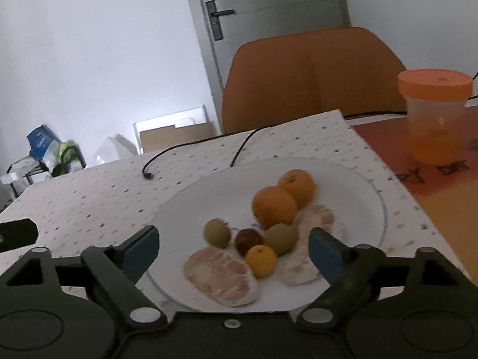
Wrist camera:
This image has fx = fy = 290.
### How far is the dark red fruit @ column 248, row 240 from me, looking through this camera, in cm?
It's roughly 23.4 centimeters from the lens.

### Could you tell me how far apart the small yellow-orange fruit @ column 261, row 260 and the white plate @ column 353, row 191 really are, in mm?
Best guess: 107 millimeters.

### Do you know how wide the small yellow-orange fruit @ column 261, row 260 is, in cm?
Just about 2.2 centimeters.

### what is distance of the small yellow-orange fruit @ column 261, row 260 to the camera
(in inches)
Roughly 8.2 inches.

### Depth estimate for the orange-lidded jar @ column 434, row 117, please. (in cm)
Depth: 27.5 centimeters.

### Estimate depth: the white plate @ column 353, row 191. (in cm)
It's about 24.9 centimeters away.

